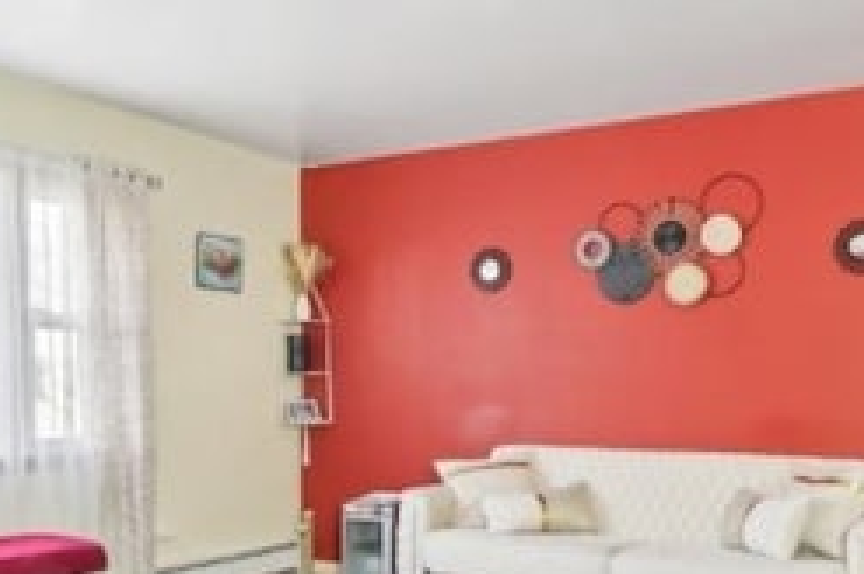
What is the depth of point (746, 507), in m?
4.396
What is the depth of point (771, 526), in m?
4.156
